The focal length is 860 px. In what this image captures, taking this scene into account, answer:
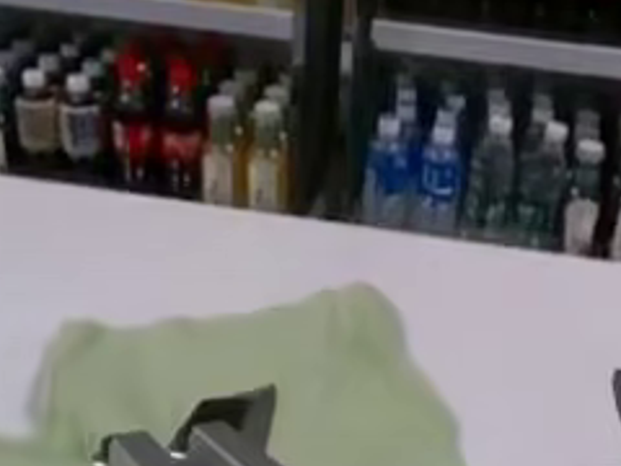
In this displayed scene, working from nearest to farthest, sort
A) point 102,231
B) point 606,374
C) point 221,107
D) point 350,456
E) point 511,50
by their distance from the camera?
point 350,456, point 606,374, point 102,231, point 511,50, point 221,107

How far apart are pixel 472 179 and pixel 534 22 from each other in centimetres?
24.7

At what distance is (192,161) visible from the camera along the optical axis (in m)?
1.345

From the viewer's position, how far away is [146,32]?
1.506 m

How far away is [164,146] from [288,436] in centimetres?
101.5

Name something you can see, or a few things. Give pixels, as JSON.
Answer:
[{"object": "sleeve", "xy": [236, 381]}]

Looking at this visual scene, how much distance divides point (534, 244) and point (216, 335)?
0.935 metres

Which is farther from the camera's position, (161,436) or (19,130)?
(19,130)

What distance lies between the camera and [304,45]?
1131 millimetres

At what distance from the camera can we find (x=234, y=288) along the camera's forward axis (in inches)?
18.31

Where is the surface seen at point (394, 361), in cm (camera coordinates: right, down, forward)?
(4.1, 6.2, 41.5)

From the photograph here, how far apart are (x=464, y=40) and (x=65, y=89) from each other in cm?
61.2

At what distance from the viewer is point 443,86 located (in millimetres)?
1397

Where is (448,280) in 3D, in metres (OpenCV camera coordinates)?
(0.078, 0.027, 0.477)

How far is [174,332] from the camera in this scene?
1.409 ft

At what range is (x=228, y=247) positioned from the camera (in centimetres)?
50.0

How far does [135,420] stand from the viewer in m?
0.380

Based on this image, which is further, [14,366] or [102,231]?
[102,231]
